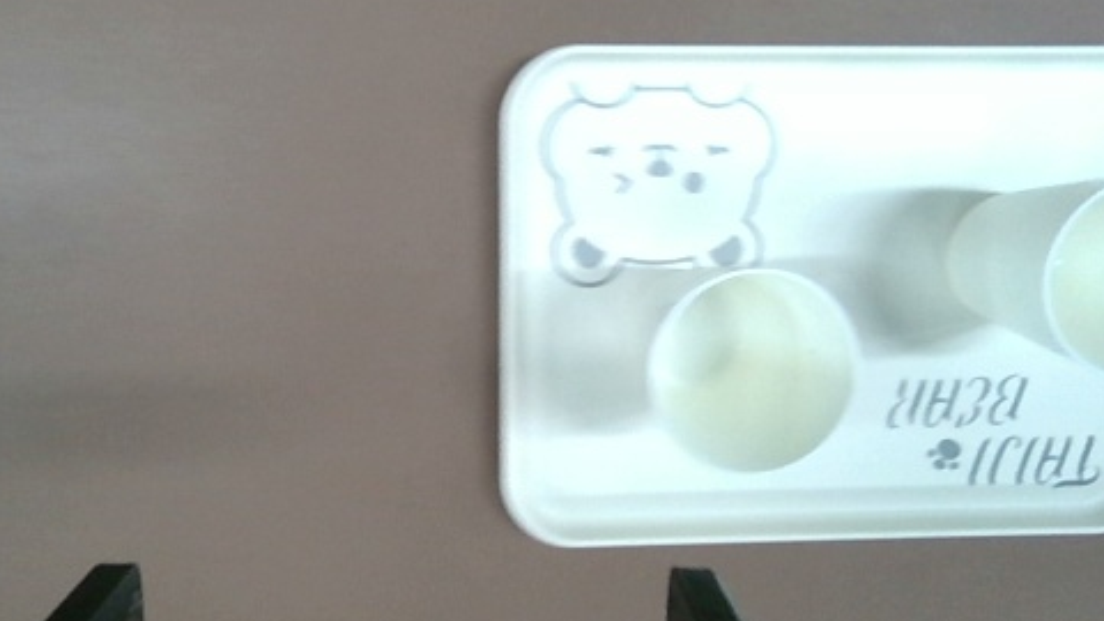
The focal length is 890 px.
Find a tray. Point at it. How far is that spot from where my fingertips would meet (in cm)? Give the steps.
Where the fingertips would meet: at (404, 615), depth ~ 16.4 cm
Tray: at (569, 454), depth ~ 40.7 cm
Forward = object depth - fingertip depth = 40.7 - 16.4 = 24.3 cm
Right of the fingertips ~ 6.0 cm
Down from the fingertips ~ 1.8 cm
Straight-line distance = sqrt(forward**2 + right**2 + down**2) = sqrt(24.3**2 + 6.0**2 + 1.8**2) = 25.1 cm
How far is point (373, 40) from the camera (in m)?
0.39
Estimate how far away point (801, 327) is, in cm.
40.4
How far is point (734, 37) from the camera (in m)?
0.39
